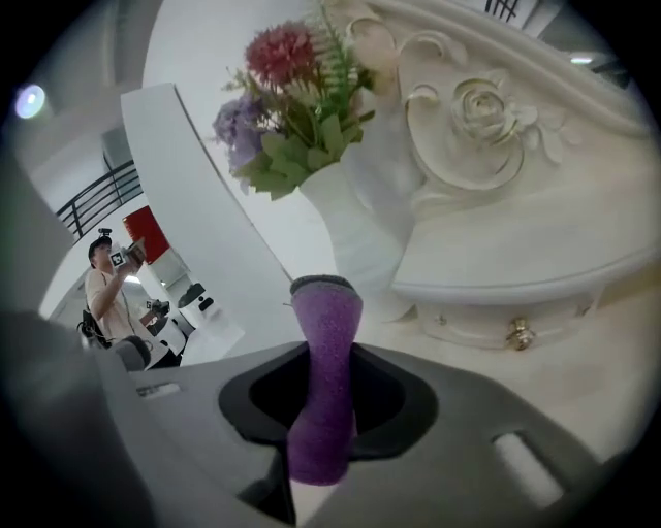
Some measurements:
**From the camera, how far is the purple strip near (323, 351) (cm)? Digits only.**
8.7

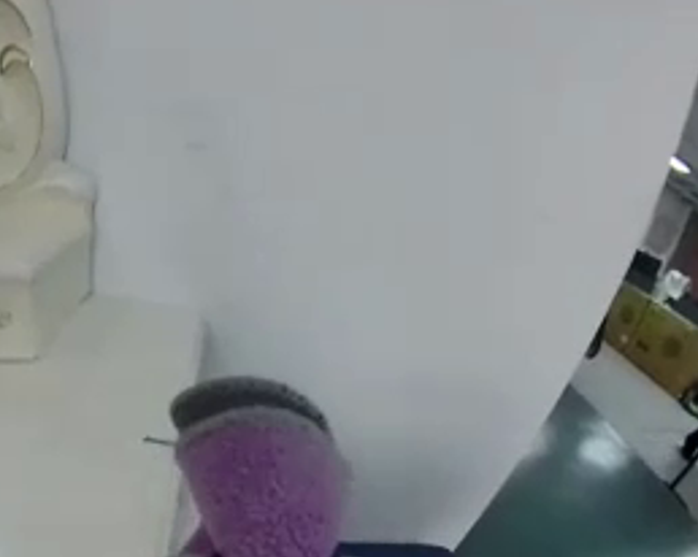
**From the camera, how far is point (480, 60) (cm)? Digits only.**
38.8

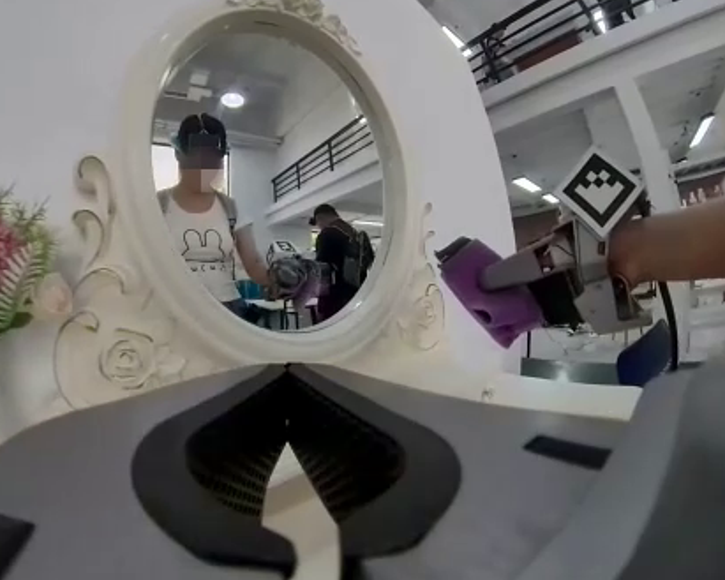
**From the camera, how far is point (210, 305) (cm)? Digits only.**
27.8

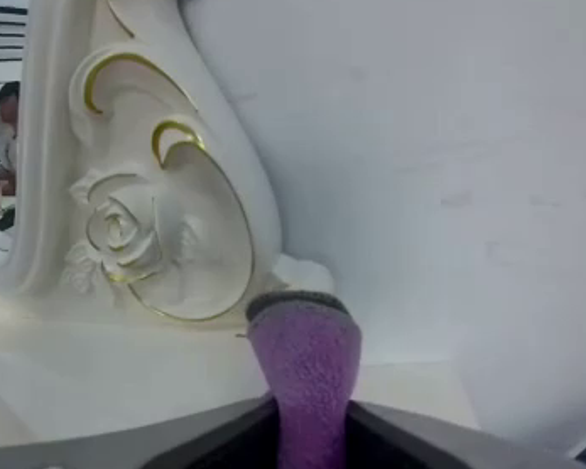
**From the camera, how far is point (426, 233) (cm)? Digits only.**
16.7

